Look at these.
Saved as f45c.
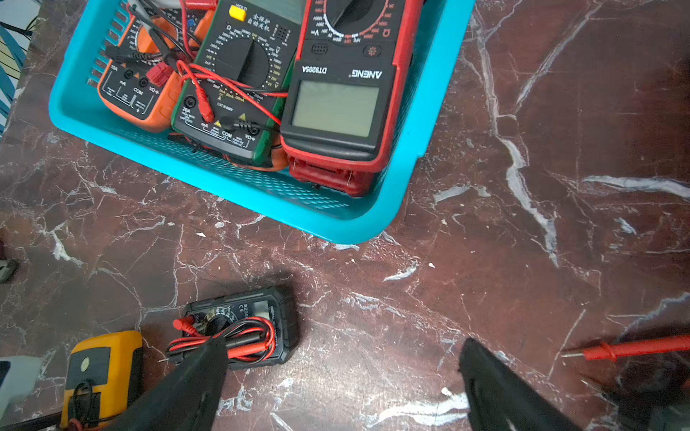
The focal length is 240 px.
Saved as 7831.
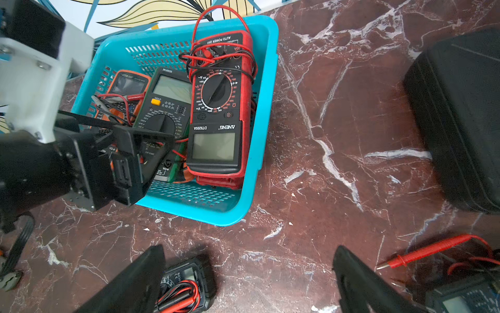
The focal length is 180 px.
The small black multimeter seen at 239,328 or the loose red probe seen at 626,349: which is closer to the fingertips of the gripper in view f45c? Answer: The small black multimeter.
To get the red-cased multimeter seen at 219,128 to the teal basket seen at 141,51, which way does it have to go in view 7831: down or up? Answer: Up.
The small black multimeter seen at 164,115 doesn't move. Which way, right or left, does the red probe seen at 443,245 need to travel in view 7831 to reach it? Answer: Left.
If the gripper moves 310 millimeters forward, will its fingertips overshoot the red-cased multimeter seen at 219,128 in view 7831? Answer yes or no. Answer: Yes.
